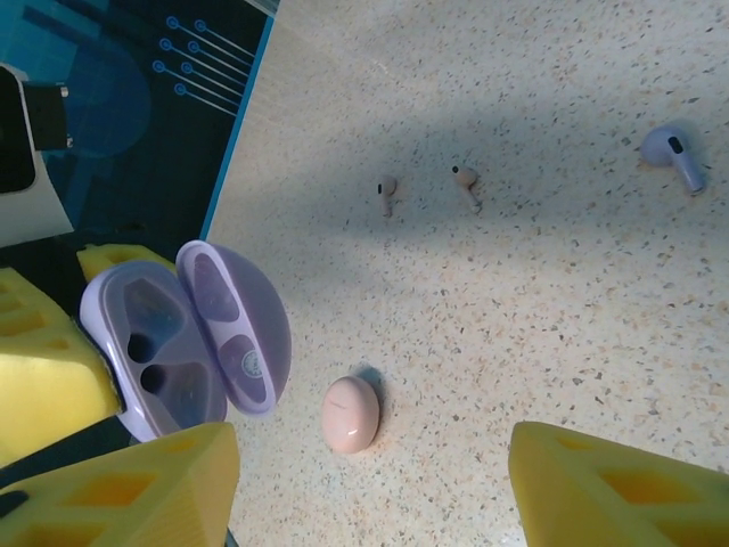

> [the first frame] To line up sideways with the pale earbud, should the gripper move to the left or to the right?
right
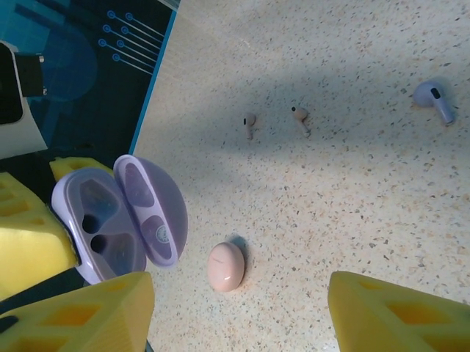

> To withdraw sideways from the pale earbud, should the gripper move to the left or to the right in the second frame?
left
